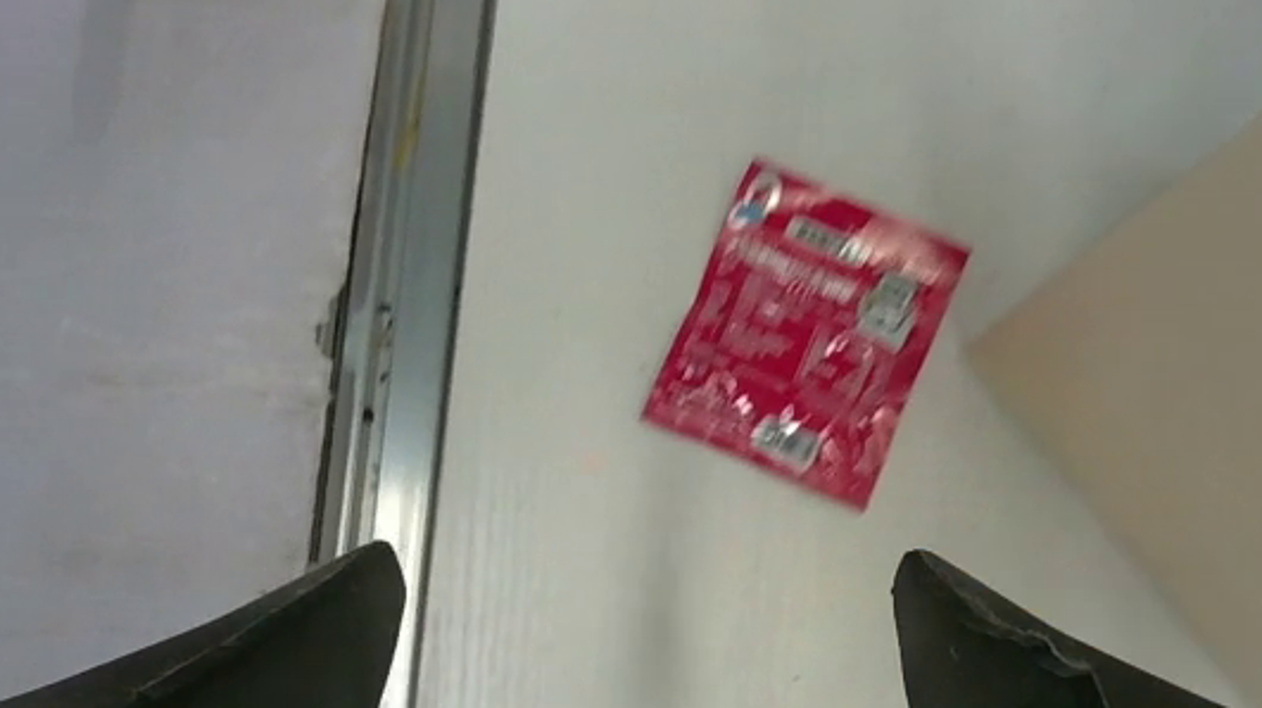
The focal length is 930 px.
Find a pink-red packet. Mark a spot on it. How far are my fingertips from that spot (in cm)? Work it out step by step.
Where the fingertips would meet: pixel (645, 574), depth: about 14.9 cm
Pink-red packet: pixel (809, 329), depth: about 34.4 cm
Ahead = object depth - fingertip depth = 34.4 - 14.9 = 19.5 cm
Right of the fingertips: about 5.2 cm
Down from the fingertips: about -6.9 cm
Straight-line distance = sqrt(ahead^2 + right^2 + down^2) = sqrt(19.5^2 + 5.2^2 + (-6.9)^2) = 21.3 cm
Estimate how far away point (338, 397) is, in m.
0.344
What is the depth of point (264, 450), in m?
0.334
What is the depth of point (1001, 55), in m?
0.369
